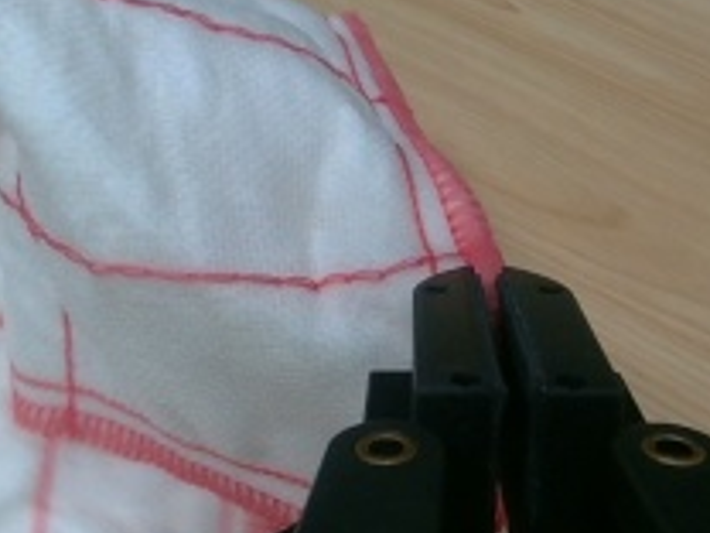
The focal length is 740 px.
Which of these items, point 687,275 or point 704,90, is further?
point 704,90

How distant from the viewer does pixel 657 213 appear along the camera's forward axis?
0.20 meters

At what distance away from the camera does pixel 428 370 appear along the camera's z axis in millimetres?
80

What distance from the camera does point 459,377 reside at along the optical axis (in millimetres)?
80

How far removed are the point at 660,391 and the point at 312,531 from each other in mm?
129

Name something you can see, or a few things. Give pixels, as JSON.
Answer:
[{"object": "cloth", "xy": [168, 179]}]

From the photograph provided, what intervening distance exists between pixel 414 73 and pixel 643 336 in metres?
0.11

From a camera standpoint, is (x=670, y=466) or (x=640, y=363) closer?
(x=670, y=466)

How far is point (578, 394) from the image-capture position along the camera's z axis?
0.07m

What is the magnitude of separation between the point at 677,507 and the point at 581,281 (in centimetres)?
12.9

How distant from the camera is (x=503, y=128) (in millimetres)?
220

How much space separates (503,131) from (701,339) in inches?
3.28

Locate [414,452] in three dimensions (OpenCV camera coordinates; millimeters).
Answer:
(6, 18, 71)

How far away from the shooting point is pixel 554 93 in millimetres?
228

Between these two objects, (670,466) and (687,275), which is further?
(687,275)

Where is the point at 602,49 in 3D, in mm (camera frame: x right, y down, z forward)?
(81, -70, 239)

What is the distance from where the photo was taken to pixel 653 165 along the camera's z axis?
8.17 inches

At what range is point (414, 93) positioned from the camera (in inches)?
9.08
